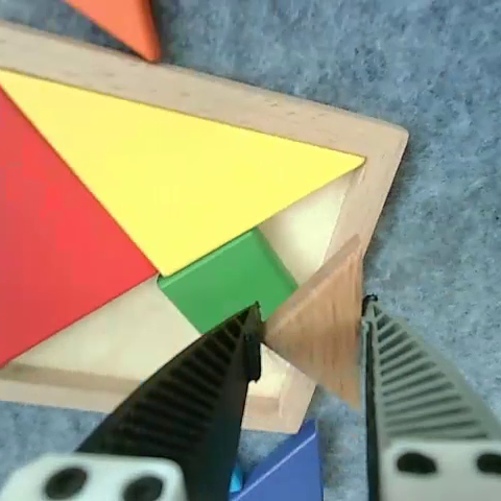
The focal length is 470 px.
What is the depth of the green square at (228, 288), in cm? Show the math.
Physical size ~ 3.6 cm
Edges: (181, 313), (282, 262)
Size in the image = sqrt((282 - 181)**2 + (313 - 262)**2) = 113 px
Depth = focal length * physical size / size in the image = 470 * 3.6 / 113 = 15.0 cm
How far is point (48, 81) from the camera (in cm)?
11.5
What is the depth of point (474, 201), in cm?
14.9
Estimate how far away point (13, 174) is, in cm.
12.6
